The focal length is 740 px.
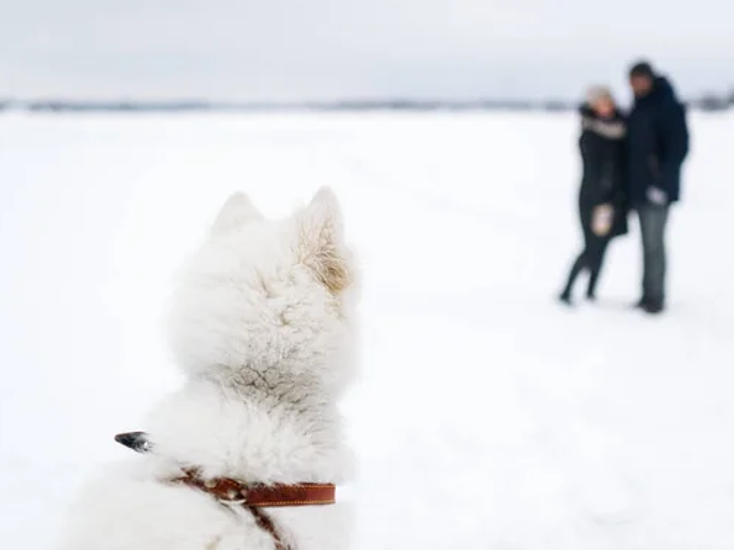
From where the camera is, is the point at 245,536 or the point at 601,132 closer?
the point at 245,536

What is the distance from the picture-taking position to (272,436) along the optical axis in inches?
81.1

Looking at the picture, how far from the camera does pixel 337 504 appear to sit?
2229mm

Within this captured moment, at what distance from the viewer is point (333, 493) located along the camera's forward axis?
7.13ft

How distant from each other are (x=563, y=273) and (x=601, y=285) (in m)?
0.82

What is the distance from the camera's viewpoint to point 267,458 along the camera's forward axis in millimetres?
2013

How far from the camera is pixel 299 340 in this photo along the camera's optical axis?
82.5 inches

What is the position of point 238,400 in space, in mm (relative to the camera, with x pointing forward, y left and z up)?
(2077, 361, -353)

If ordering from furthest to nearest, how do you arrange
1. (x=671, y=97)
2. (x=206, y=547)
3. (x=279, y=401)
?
(x=671, y=97), (x=279, y=401), (x=206, y=547)

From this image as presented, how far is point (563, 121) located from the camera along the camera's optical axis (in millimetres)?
52035

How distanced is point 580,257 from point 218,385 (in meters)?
6.85

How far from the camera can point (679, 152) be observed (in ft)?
24.9

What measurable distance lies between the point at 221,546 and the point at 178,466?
0.86ft

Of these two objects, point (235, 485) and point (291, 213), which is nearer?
point (235, 485)

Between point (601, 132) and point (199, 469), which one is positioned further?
point (601, 132)

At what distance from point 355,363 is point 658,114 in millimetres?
6409

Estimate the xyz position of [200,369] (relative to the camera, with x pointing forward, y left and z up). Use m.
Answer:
(2.10, 0.47, -0.27)

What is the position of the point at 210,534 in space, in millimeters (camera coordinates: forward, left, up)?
(1833, 387, -644)

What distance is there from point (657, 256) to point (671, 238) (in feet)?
19.9

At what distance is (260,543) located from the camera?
1.90 meters

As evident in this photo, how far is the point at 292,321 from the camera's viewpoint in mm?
2084

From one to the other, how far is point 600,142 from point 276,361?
6.70 metres

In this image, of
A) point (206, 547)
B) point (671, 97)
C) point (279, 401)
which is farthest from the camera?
point (671, 97)
